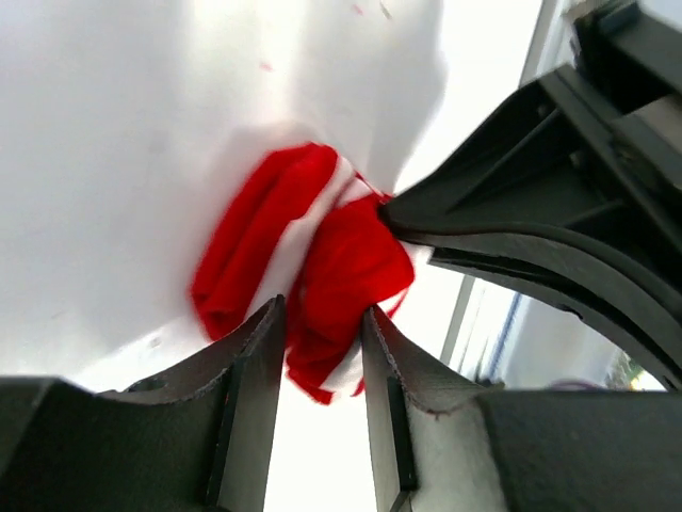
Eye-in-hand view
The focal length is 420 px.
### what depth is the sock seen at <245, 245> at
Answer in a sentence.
From the lens, the sock seen at <245, 245> is about 14.1 centimetres away.

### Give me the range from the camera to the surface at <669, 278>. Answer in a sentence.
From the look of it, the surface at <669, 278> is 8.7 centimetres from the camera.

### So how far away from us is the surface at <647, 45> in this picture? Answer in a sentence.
The camera is separated from the surface at <647, 45> by 10.3 centimetres.

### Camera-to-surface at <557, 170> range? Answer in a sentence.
From where the picture was taken, the surface at <557, 170> is about 12.9 centimetres away.

